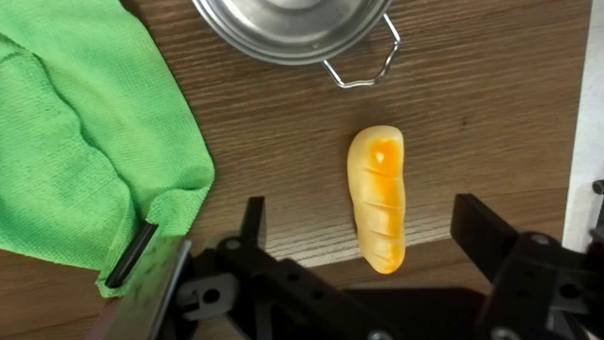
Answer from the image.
Euclidean the surface at (513,24)–the surface at (359,256): 17 cm
Euclidean the surface at (507,325)–the surface at (194,288): 8 cm
Euclidean the surface at (461,310)–the surface at (474,225): 7 cm
the surface at (474,225) z distance from camera: 14 cm
depth reading for the surface at (359,256): 25 cm
the surface at (513,24) z-depth: 19 cm
depth of the surface at (454,255): 26 cm
the surface at (507,325) depth (from camera): 7 cm
